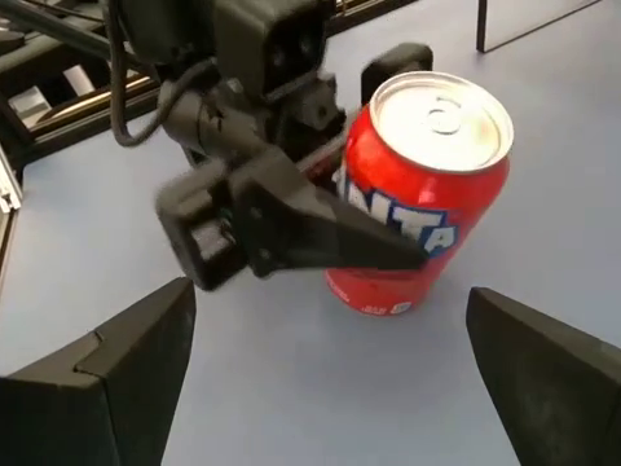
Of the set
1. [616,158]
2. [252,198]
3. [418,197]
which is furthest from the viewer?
[616,158]

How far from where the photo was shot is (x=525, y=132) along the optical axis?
0.332 metres

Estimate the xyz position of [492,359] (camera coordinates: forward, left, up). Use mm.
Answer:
(96, -41, -29)

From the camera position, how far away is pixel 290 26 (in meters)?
0.192

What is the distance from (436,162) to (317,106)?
0.094 m

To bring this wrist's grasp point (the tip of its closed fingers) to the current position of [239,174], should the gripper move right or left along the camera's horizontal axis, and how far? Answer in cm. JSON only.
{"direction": "left", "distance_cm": 3.7}

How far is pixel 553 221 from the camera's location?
26.0cm

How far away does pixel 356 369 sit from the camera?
22.0 centimetres

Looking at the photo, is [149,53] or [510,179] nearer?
[149,53]

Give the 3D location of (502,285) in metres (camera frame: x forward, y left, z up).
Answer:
(0.236, -0.107, -0.029)

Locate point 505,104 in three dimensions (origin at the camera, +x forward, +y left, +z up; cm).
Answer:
(37.0, -16.9, 11.2)

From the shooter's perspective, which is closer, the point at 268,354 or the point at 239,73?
the point at 239,73

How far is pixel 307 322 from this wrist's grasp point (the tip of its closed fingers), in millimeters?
145

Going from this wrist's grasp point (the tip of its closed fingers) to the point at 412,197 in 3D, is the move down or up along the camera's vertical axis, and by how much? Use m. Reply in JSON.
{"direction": "up", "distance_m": 0.032}

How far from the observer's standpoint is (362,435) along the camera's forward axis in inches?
7.64

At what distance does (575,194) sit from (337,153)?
0.162 m

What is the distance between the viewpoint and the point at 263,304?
0.881 feet

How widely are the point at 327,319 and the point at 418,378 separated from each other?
0.063 meters

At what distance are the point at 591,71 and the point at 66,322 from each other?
478 millimetres

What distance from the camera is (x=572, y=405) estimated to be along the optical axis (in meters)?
0.074

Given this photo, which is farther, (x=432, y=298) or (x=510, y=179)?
(x=510, y=179)

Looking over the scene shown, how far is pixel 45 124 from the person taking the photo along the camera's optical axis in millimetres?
553

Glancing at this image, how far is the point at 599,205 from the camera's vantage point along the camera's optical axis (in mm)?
260

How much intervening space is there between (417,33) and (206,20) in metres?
0.375

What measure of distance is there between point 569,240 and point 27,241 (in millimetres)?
445

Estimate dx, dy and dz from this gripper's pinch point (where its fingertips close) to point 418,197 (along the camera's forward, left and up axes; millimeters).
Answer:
(40, -31, 32)

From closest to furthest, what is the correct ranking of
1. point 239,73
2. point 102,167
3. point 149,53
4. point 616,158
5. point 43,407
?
point 43,407 < point 239,73 < point 149,53 < point 616,158 < point 102,167
